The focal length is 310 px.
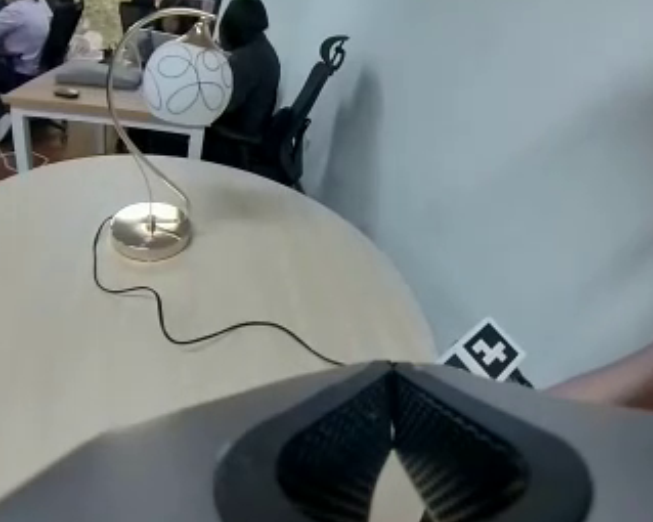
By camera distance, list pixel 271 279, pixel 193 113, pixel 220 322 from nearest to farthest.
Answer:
pixel 193 113
pixel 220 322
pixel 271 279

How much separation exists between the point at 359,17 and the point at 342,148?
2.745 ft

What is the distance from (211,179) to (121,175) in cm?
22.7

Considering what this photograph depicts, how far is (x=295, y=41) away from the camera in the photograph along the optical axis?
2604 millimetres

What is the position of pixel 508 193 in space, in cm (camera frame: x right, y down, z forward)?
(49.3, -17.6, 73.4)

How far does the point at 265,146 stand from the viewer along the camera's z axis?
1480 millimetres

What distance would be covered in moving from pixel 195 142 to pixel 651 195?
141.6cm

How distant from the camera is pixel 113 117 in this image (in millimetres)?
433

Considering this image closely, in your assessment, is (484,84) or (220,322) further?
(484,84)

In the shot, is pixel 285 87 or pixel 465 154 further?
pixel 285 87

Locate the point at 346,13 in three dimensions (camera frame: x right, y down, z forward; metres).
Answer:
(0.081, -1.612, 1.642)

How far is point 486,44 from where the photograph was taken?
2.462ft

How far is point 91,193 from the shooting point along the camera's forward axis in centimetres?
60.7

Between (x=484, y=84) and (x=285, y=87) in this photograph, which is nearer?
(x=484, y=84)

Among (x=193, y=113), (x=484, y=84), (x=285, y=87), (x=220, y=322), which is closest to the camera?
(x=193, y=113)

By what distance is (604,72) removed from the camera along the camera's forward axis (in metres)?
0.447

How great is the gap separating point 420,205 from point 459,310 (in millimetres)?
402

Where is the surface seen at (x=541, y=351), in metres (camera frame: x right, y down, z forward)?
(0.519, 0.242, 0.651)

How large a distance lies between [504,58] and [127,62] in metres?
1.677

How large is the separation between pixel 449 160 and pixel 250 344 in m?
0.836

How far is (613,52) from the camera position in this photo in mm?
417

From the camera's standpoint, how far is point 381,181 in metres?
1.305

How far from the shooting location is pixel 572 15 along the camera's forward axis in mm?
482
